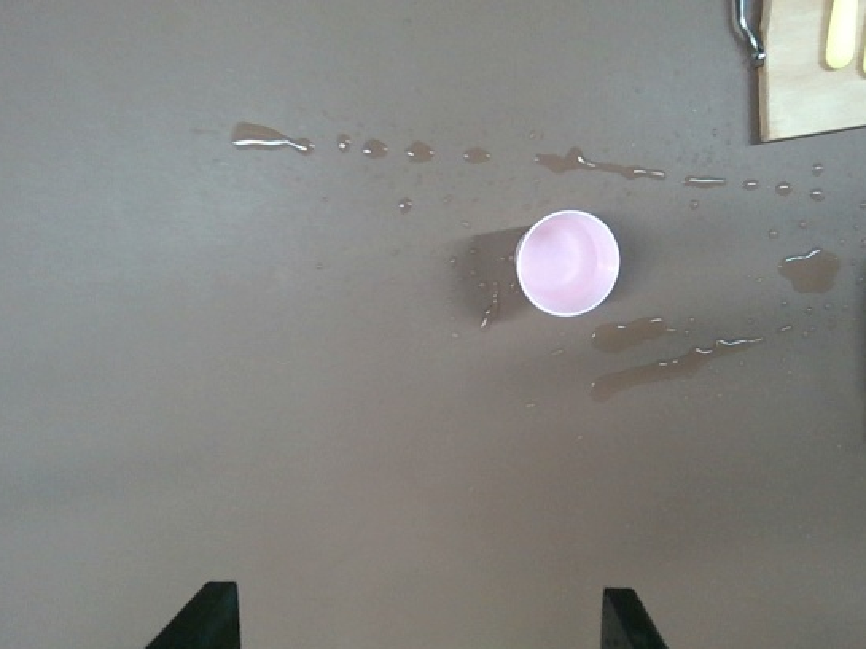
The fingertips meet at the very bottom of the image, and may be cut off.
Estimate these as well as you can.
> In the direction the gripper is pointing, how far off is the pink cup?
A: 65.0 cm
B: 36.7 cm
B
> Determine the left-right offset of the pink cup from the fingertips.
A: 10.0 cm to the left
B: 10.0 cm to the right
B
